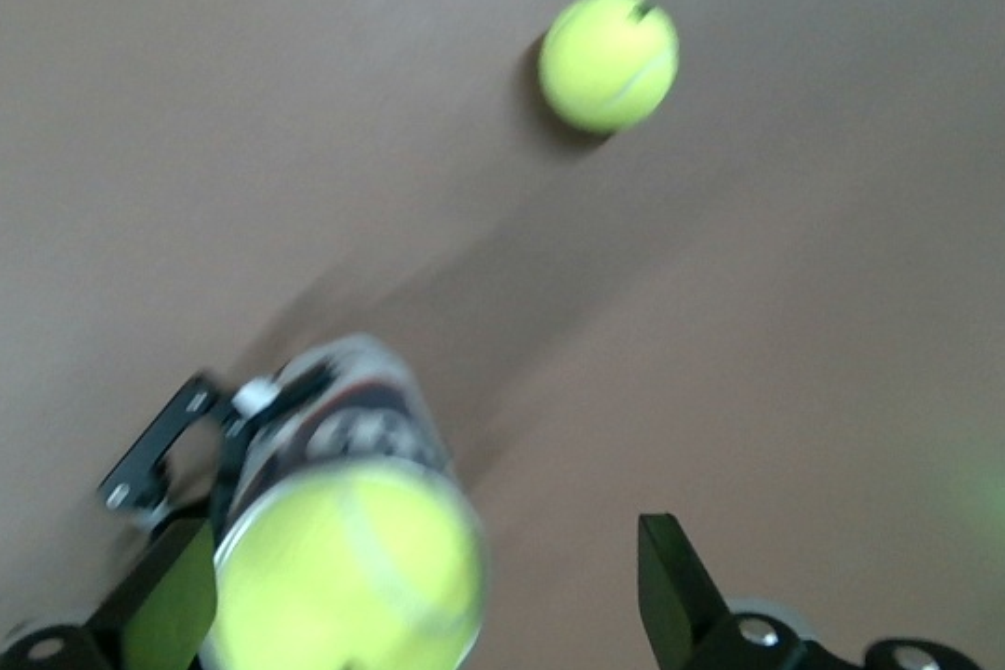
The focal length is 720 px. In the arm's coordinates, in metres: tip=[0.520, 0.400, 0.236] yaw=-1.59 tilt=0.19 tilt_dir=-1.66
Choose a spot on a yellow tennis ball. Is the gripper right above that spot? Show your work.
Yellow tennis ball: pixel (348, 572)
Going straight down, the gripper lands at: (370, 322)
Error right in the image ≈ -0.018 m
Error up in the image ≈ -0.029 m
Image right, in the arm's axes = (cos(yaw), sin(yaw)) = (cos(-1.59), sin(-1.59)) = (-0.019, -1.000)
Image up, in the arm's axes = (-sin(yaw), cos(yaw)) = (1.000, -0.019)
Move = error right × image right + error up × image up = -0.018 × (-0.019, -1.000) + (-0.029) × (1.000, -0.019) = (-0.029, 0.019) m
New position = tip + move = (0.520, 0.400) + (-0.029, 0.019) = (0.491, 0.419) m
Length of the move = √((-0.029)² + 0.019²) = 0.035 m
Lined up (within 0.02 m)? 0.035 ≥ 0.02, so no
